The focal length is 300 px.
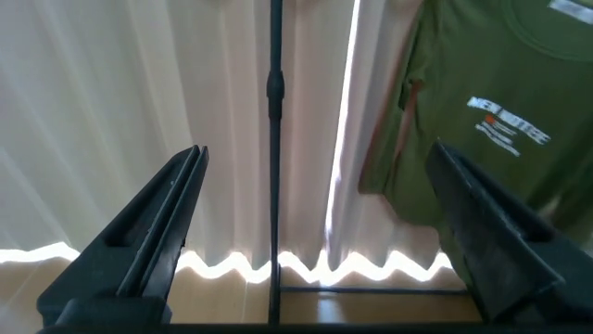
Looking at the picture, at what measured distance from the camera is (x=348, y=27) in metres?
0.625

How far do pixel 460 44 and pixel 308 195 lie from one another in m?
0.563

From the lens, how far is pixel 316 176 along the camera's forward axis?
2.896 ft

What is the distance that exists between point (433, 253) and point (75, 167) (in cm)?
119.4

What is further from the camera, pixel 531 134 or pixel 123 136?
pixel 123 136

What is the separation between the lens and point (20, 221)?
1.039 m

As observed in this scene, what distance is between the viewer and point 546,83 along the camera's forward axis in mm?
483

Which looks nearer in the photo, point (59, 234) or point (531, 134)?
point (531, 134)

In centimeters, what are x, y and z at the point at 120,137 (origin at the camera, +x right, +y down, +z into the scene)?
(-45.4, -7.4, 79.5)

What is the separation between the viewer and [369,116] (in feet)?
2.496

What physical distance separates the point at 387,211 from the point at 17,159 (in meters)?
1.105

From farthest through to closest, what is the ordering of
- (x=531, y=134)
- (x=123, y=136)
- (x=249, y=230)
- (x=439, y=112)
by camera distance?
(x=249, y=230), (x=123, y=136), (x=439, y=112), (x=531, y=134)

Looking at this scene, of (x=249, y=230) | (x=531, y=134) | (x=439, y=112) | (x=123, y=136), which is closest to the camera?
(x=531, y=134)

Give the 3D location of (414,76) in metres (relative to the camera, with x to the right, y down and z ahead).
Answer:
(0.263, -0.194, 0.654)

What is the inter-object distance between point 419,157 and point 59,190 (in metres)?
1.050

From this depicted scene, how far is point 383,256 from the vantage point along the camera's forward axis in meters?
1.095

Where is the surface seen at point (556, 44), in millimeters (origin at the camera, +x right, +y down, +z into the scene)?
(404, -185, 461)

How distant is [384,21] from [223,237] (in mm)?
830

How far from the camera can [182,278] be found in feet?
3.653

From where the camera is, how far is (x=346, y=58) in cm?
66.2

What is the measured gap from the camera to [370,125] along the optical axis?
0.778 meters

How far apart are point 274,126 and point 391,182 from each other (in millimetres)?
408

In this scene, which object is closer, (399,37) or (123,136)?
(399,37)
